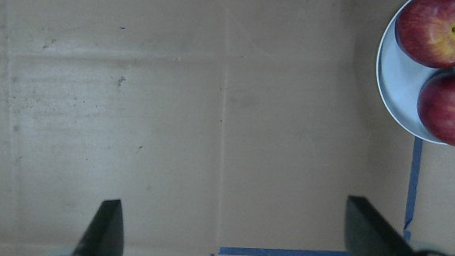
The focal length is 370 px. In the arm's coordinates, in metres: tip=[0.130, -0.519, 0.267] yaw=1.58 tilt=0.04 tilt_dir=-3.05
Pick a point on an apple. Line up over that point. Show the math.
Apple: pixel (426, 20)
Spot straight below the gripper: (217, 110)
Gap right in the picture ≈ 0.200 m
Gap up in the picture ≈ 0.094 m
Picture right, in the arm's axes = (cos(yaw), sin(yaw)) = (cos(1.58), sin(1.58)) = (-0.009, 1.000)
Picture up, in the arm's axes = (-sin(yaw), cos(yaw)) = (-1.000, -0.009)
Move = gap right · picture right + gap up · picture up = 0.200 · (-0.009, 1.000) + 0.094 · (-1.000, -0.009) = (-0.096, 0.199) m
Goal = tip + move = (0.130, -0.519) + (-0.096, 0.199) = (0.034, -0.320) m
Distance to move = √((-0.096)² + 0.199²) = 0.221 m
Already lined up (within 0.02 m)? 0.221 ≥ 0.02, so no
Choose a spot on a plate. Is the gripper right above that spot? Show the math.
Plate: pixel (401, 78)
Spot straight below the gripper: (217, 110)
Gap right in the picture ≈ 0.209 m
Gap up in the picture ≈ 0.033 m
Picture right, in the arm's axes = (cos(yaw), sin(yaw)) = (cos(1.58), sin(1.58)) = (-0.009, 1.000)
Picture up, in the arm's axes = (-sin(yaw), cos(yaw)) = (-1.000, -0.009)
Move = gap right · picture right + gap up · picture up = 0.209 · (-0.009, 1.000) + 0.033 · (-1.000, -0.009) = (-0.035, 0.209) m
Goal = tip + move = (0.130, -0.519) + (-0.035, 0.209) = (0.095, -0.310) m
Distance to move = √((-0.035)² + 0.209²) = 0.212 m
Lined up (within 0.02 m)? 0.212 ≥ 0.02, so no
